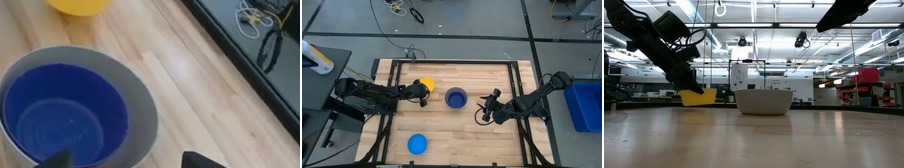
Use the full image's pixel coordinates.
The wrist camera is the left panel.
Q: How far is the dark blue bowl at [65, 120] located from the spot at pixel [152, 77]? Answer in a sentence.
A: The distance is about 16.0 cm.
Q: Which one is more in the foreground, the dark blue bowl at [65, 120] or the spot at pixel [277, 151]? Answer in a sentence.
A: I'd say the dark blue bowl at [65, 120].
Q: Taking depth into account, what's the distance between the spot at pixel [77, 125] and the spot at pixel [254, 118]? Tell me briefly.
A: About 26.7 cm apart.
